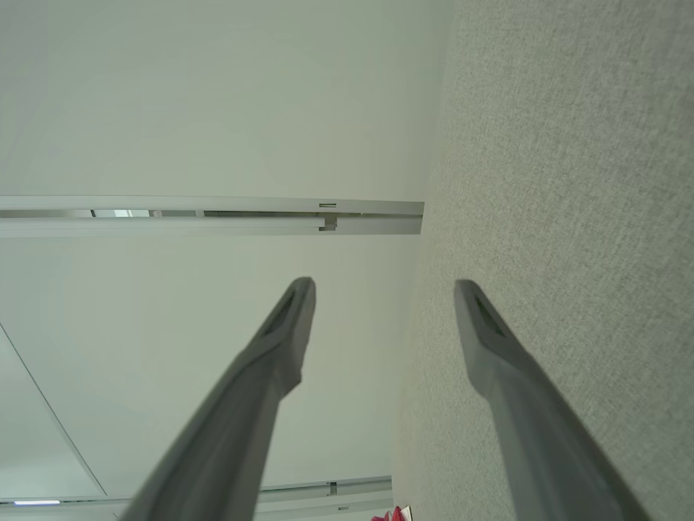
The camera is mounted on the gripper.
Operator: Let me know whether pixel (100, 22) is farther from the camera than 280 millimeters.
Robot: Yes
Operator: please estimate depth for pixel (546, 108)
Robot: 175 millimeters
Operator: is pixel (399, 244) behind pixel (528, 45) depth-wise
Robot: Yes
Operator: So is pixel (87, 499) further from the camera than 2000 millimeters, would you say?
Robot: No
Operator: Pixel (494, 68) is how far from the camera?
Robot: 232 millimeters
Operator: please estimate depth for pixel (296, 467)
Robot: 1181 millimeters
